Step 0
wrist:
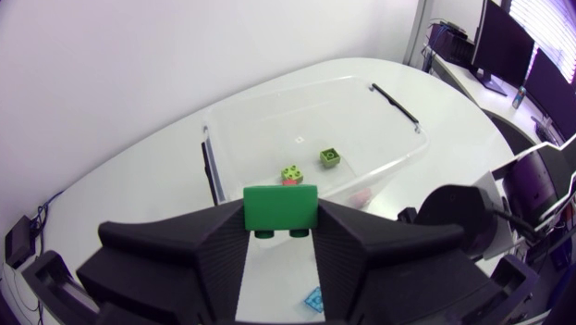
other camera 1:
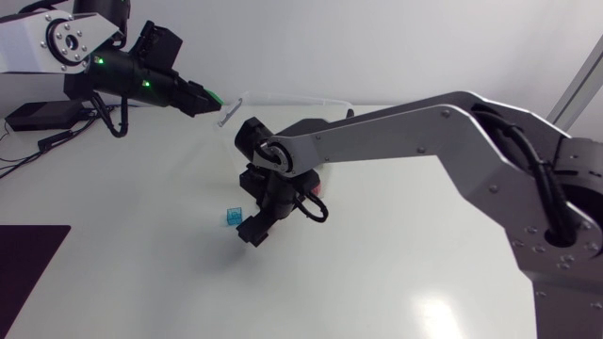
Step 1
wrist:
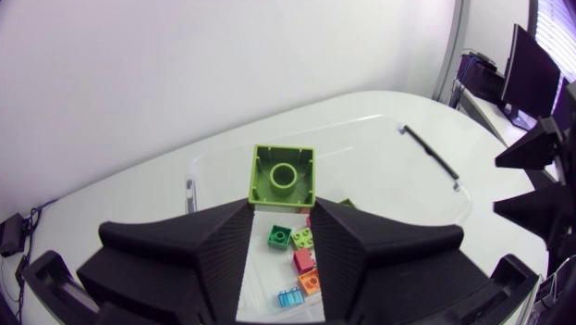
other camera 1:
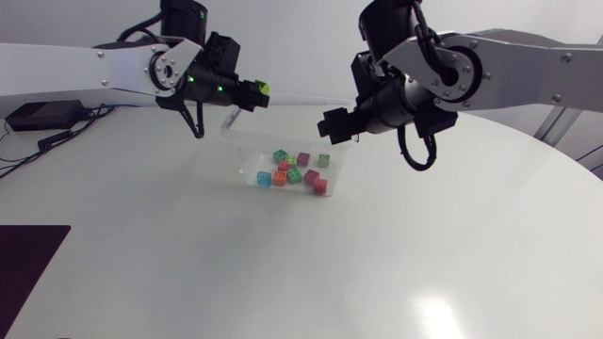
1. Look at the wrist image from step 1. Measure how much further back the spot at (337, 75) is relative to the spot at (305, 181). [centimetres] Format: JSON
{"value_cm": 52.8}
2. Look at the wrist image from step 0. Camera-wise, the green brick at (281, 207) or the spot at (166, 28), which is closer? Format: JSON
{"value": "green brick at (281, 207)"}
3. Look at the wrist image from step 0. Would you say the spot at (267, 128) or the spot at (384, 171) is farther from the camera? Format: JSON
{"value": "spot at (267, 128)"}
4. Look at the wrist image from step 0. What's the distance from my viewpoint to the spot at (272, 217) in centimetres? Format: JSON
{"value_cm": 9.3}
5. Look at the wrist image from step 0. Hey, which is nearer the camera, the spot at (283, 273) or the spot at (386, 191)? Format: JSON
{"value": "spot at (283, 273)"}
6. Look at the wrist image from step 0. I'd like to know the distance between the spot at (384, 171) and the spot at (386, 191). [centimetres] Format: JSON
{"value_cm": 21.2}
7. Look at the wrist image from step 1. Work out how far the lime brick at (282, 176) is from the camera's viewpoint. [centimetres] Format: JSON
{"value_cm": 11.2}
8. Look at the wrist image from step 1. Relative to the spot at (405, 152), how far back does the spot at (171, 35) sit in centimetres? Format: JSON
{"value_cm": 7.5}
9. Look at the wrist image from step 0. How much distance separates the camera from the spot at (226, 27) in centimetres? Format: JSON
{"value_cm": 44.3}
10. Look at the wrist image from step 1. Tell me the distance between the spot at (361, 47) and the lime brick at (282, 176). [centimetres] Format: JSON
{"value_cm": 69.2}
